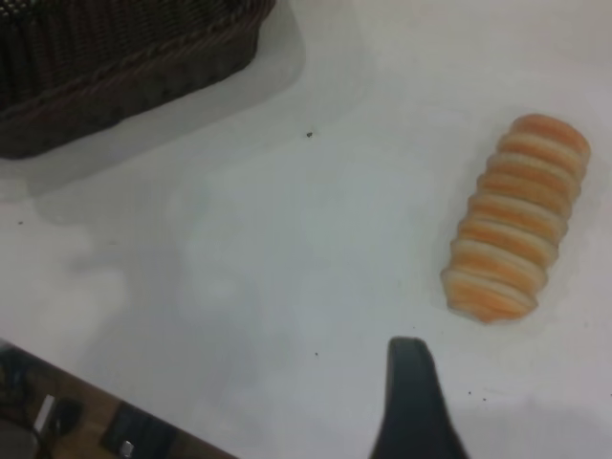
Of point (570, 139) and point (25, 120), point (570, 139) is lower.
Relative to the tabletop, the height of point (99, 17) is 4 centimetres.
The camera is 42 centimetres above the tabletop.
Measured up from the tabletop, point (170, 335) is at 0 centimetres.
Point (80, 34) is 3 centimetres above the tabletop.
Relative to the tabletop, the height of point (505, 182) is 4 centimetres.
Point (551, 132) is 4 centimetres above the tabletop.
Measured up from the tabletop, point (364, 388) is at 0 centimetres.
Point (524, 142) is 4 centimetres above the tabletop.
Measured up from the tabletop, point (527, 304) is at 3 centimetres.
